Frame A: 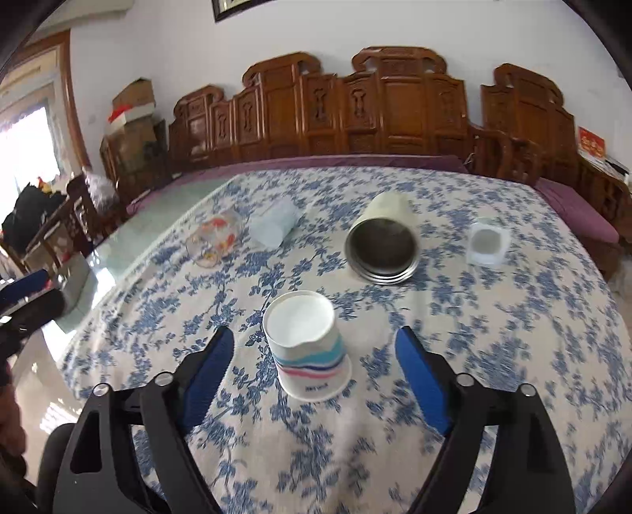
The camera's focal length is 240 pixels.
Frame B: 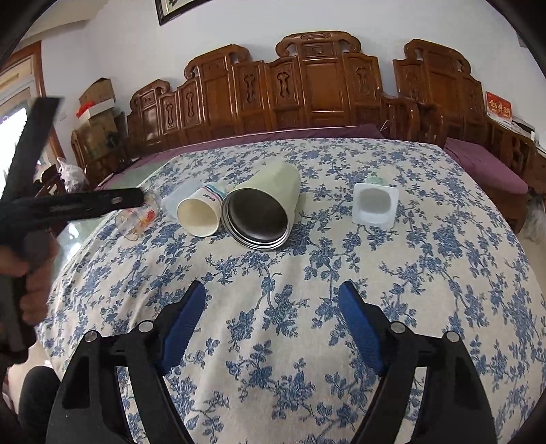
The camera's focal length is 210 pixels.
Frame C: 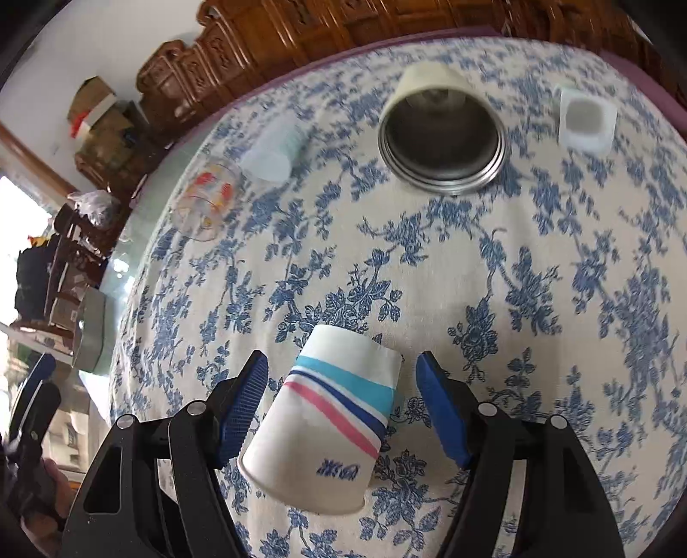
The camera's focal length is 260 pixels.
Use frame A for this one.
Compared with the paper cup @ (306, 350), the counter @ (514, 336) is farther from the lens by 4.1 cm.
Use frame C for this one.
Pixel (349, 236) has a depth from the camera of 21.2 cm.
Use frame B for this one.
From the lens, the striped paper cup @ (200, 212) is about 31.6 cm away.
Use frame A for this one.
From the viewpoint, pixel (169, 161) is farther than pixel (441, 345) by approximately 143.9 cm.
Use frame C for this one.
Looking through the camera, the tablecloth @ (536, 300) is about 13.3 cm away.
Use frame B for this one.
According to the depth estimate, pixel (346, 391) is 13.3 cm from the camera.
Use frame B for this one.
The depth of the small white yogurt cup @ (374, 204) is 26.7 cm.
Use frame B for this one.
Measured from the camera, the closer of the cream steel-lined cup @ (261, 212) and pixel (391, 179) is the cream steel-lined cup @ (261, 212).
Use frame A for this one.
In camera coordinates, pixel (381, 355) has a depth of 22.7 cm.
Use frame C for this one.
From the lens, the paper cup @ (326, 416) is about 10.4 cm away.
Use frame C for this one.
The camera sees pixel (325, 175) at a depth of 25.7 cm.
